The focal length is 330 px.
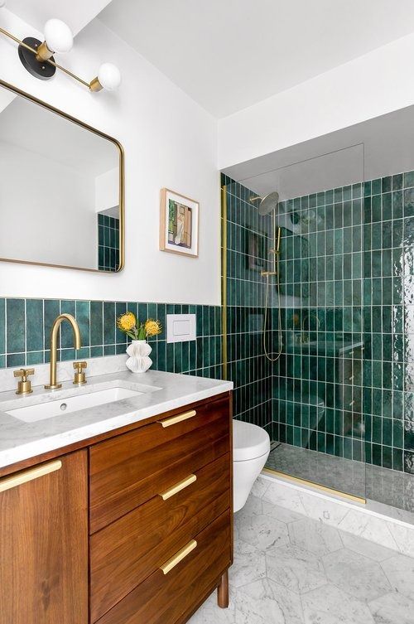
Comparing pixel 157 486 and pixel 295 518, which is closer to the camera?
pixel 157 486

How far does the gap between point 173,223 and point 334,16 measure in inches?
48.0

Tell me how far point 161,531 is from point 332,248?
176 centimetres

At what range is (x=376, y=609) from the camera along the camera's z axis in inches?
52.0

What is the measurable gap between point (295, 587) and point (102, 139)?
217 centimetres

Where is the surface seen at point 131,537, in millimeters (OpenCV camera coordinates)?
(-209, 621, 916)

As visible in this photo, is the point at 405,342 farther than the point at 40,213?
Yes

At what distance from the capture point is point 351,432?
2.06 metres

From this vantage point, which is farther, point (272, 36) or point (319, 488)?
point (319, 488)

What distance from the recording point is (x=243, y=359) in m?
2.40

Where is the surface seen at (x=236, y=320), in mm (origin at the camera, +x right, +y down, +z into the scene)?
(211, 59, 2385)

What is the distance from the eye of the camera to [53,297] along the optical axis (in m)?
1.35

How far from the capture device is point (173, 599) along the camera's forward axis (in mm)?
1065

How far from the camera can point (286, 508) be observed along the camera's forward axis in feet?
6.67

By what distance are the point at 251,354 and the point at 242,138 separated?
1484 millimetres

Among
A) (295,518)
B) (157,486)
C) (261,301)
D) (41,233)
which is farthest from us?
(261,301)

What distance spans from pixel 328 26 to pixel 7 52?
1.42 m

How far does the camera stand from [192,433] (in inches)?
45.0

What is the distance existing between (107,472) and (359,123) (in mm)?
1975

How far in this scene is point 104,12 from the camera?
152 centimetres

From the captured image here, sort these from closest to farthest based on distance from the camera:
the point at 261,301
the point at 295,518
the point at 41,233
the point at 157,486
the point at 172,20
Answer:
the point at 157,486 → the point at 41,233 → the point at 172,20 → the point at 295,518 → the point at 261,301

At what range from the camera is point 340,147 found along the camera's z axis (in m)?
1.99

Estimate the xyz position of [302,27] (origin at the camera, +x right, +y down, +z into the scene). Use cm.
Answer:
(46, -136, 159)
